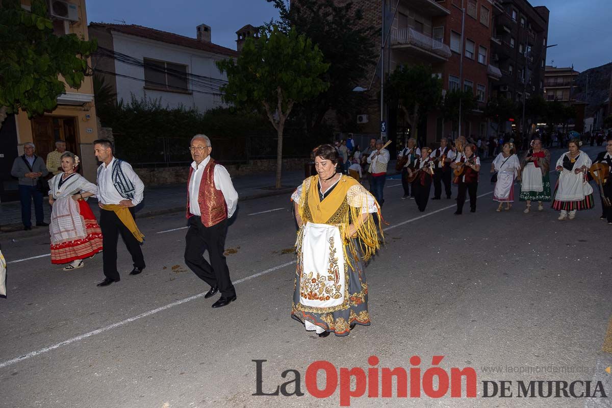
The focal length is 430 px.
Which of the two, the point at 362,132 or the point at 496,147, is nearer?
the point at 362,132

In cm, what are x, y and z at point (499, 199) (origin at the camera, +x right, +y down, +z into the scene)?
(471, -11, 1037)

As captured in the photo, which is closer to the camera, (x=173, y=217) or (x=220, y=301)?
(x=220, y=301)

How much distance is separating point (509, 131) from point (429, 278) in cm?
4477

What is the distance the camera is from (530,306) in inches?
175

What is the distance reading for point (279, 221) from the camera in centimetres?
977

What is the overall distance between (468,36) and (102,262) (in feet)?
123

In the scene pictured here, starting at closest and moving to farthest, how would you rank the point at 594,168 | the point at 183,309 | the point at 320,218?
the point at 320,218 < the point at 183,309 < the point at 594,168

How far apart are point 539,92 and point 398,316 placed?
65724 mm

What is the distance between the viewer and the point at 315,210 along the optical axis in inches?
148

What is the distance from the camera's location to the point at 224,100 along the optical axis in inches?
607

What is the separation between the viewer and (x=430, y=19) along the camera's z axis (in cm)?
3316

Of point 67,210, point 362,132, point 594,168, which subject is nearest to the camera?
point 67,210

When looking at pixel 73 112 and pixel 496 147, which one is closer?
pixel 73 112

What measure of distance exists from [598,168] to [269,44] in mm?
9820

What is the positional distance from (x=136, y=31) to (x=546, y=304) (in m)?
22.0

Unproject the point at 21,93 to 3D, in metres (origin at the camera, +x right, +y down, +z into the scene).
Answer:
(-5.16, -2.01, 7.74)

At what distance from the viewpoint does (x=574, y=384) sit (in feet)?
10.1

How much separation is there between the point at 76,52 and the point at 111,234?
5.03 metres

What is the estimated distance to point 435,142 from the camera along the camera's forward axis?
33.0 metres

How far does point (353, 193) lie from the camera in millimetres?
3699

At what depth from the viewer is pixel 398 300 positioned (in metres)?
4.74

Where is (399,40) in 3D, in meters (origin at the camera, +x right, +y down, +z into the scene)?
(6.21, -10.95, 28.45)
